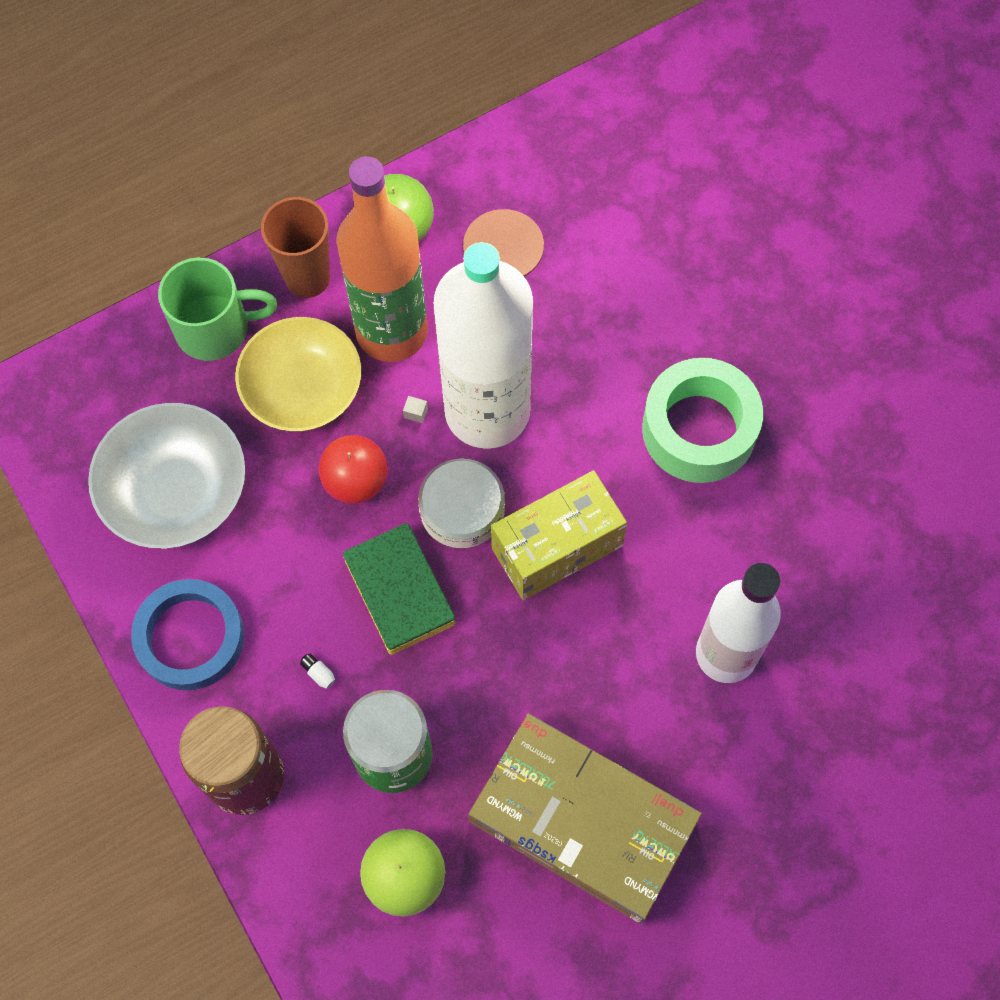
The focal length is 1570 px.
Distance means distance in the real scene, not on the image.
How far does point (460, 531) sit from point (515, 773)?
24.4cm

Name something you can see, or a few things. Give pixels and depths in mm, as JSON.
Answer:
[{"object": "box", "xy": [558, 535], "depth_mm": 1487}]

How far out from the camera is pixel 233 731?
1.35 meters

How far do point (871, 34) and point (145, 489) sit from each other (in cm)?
94.9

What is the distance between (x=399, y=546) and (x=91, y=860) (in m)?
0.80

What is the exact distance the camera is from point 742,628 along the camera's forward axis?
53.63 inches

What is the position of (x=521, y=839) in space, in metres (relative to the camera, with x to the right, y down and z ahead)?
(0.019, 0.305, 1.411)

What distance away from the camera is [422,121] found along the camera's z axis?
2.45 meters

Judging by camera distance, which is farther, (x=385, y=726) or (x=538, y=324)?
(x=538, y=324)

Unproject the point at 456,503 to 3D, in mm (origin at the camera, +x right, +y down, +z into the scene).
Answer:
(-43, 3, 1538)

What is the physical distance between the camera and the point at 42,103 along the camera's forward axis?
8.086 ft

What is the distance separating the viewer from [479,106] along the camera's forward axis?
2456 millimetres

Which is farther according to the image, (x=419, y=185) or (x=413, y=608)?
(x=419, y=185)

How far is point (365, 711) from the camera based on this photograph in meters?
1.39

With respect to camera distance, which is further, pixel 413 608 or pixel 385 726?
pixel 413 608

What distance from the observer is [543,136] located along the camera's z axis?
5.663ft

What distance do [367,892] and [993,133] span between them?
1.05 metres

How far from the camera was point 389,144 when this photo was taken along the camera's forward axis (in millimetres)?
2433
